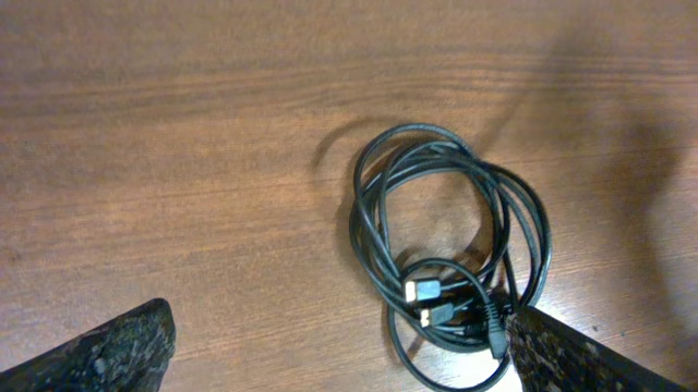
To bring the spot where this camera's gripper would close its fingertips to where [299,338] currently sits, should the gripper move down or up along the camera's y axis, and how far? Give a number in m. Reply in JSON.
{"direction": "down", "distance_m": 0.068}

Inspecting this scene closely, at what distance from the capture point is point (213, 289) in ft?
0.809

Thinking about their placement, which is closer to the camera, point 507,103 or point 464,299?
point 464,299

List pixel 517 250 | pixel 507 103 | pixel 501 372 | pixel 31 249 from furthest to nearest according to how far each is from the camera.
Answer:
pixel 507 103, pixel 517 250, pixel 501 372, pixel 31 249

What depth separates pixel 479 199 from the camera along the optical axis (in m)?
0.305

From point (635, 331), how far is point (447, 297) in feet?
0.654

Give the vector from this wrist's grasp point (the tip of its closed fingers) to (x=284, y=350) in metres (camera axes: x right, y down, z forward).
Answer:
(-0.046, 0.075, 0.155)

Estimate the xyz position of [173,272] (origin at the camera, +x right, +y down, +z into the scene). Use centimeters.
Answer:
(-12.1, 5.3, 24.3)

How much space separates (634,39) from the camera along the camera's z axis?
0.380 m

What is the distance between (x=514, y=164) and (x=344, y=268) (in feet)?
0.594

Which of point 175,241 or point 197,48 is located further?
point 197,48

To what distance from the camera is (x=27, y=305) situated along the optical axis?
8.70 inches

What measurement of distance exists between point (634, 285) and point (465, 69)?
0.838ft

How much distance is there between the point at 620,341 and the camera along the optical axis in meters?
0.312

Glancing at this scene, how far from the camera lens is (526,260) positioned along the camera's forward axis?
0.999ft

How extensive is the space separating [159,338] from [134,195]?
0.192m

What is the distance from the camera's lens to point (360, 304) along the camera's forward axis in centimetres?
26.7

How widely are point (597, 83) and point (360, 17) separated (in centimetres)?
25.1

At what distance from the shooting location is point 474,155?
29.3 cm

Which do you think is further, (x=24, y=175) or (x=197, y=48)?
(x=197, y=48)

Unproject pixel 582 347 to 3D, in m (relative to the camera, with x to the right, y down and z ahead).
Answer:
(0.047, 0.031, 0.071)

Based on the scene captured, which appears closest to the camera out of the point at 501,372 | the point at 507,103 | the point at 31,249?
the point at 31,249

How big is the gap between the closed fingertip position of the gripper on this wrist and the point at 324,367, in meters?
0.183

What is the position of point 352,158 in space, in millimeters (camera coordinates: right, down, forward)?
(2, -31, 286)

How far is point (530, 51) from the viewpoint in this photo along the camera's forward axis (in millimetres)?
346

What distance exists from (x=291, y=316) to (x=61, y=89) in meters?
0.228

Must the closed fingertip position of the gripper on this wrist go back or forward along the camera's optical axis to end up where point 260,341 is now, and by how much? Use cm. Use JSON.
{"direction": "forward", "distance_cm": 15.2}
